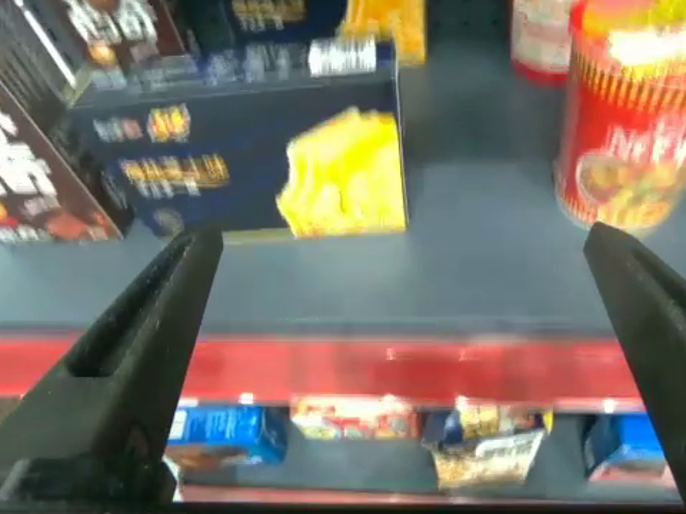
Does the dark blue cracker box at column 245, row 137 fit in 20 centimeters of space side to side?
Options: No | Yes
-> Yes
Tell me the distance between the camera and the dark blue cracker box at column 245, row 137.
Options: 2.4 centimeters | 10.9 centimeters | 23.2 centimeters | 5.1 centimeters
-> 23.2 centimeters
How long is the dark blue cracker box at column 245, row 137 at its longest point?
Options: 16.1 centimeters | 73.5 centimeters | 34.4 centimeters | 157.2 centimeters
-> 16.1 centimeters
